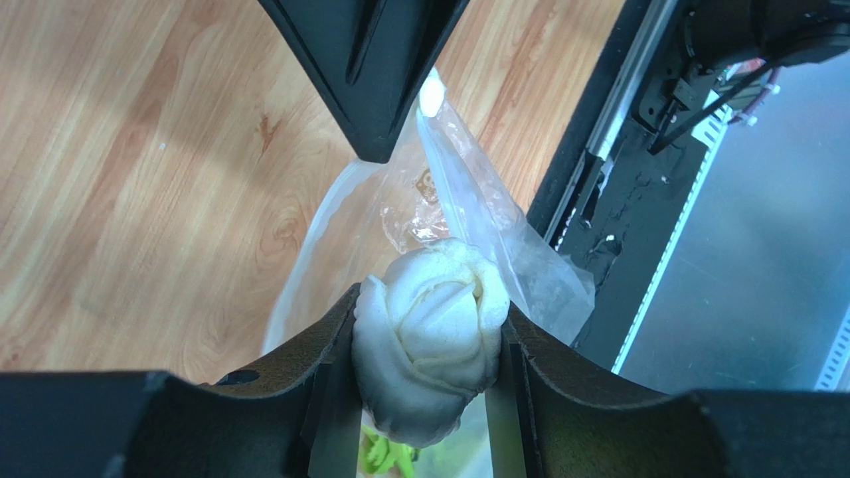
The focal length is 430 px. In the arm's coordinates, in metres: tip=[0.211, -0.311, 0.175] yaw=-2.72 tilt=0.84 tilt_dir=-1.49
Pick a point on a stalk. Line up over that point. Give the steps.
Stalk: at (424, 368)
Spot straight below the gripper: (348, 248)
Error right in the image ≈ -0.016 m (measured parallel to the ground, though from here the point appears right of the landing spot)
Error up in the image ≈ -0.007 m
Image right, in the arm's axes = (cos(yaw), sin(yaw)) = (cos(-2.72), sin(-2.72)) = (-0.912, -0.409)
Image up, in the arm's axes = (-sin(yaw), cos(yaw)) = (0.409, -0.912)
Move = error right × image right + error up × image up = -0.016 × (-0.912, -0.409) + (-0.007) × (0.409, -0.912) = (0.012, 0.013) m
Goal = tip + move = (0.211, -0.311) + (0.012, 0.013) = (0.223, -0.298) m
Distance to move = √(0.012² + 0.013²) = 0.018 m
Lined up before the move (within 0.02 m)? 0.018 < 0.02, so yes
